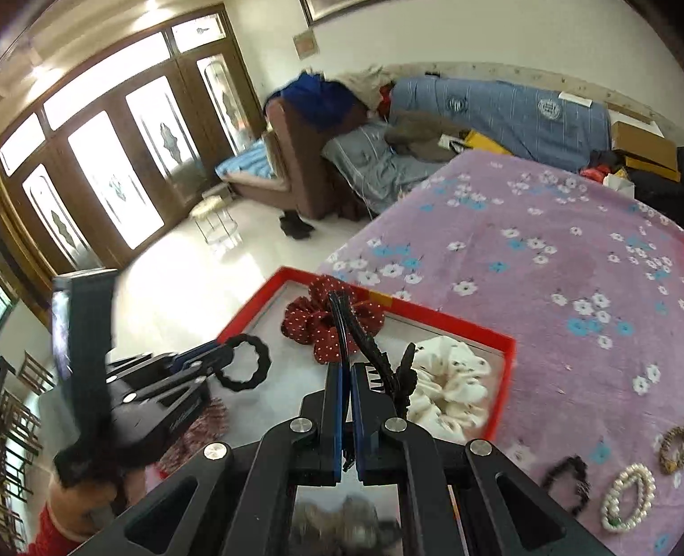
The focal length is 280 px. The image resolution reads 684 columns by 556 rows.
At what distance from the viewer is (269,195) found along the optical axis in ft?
7.311

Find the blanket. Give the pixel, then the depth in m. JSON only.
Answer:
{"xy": [547, 258], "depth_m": 0.283}

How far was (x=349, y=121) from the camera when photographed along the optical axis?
5.371 ft

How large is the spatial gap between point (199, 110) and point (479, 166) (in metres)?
3.333

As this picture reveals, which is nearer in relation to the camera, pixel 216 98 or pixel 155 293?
pixel 155 293

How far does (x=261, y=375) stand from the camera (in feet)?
0.677

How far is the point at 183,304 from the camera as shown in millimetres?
1745

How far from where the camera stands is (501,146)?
3.938 ft

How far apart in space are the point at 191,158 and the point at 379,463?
11.620 feet

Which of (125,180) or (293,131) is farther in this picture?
(125,180)

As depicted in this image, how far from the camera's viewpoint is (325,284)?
0.272 m

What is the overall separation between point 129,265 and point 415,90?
11.142ft

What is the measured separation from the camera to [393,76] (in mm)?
1620

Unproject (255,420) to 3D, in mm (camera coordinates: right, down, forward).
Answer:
(-78, 127, 214)

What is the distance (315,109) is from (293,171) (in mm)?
447

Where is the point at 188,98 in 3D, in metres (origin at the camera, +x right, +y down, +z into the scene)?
(-1.780, -2.152, 2.332)

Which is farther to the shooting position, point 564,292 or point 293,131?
point 293,131

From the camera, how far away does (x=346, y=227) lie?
1.850 meters
